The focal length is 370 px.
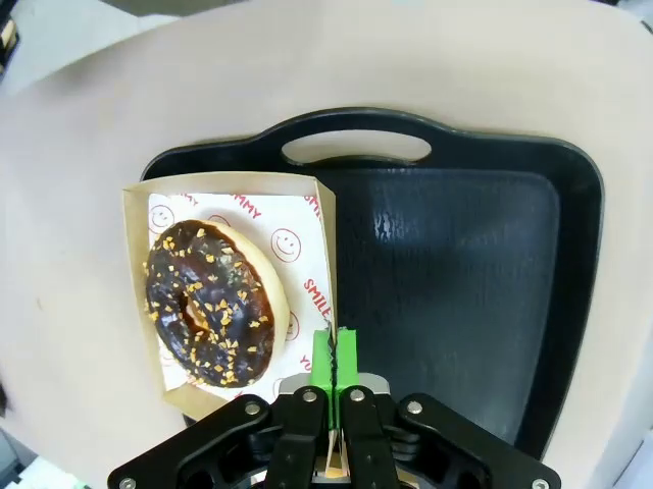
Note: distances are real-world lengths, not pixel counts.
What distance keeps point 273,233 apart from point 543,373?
0.197 metres

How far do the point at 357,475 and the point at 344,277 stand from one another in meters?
0.163

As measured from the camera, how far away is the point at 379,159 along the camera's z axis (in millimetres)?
205

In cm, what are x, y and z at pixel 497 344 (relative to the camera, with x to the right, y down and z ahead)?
(10.8, 6.0, 22.1)

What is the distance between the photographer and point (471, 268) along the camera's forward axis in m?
0.212

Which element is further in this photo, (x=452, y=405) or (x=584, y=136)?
(x=452, y=405)

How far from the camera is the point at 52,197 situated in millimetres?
273

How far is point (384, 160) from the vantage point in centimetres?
20.4

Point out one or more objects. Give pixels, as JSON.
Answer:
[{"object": "cardboard tray", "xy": [316, 220]}]

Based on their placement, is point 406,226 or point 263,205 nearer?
point 263,205

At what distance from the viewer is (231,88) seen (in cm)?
21.5

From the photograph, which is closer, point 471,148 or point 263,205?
point 263,205

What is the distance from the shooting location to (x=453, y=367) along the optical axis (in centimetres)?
23.1

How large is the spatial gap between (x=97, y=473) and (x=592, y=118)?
2.289 ft

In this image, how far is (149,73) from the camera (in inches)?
8.78

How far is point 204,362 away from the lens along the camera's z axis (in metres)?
0.161

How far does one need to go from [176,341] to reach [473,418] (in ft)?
0.685

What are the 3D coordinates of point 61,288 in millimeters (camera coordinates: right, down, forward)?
(-269, 36, 300)
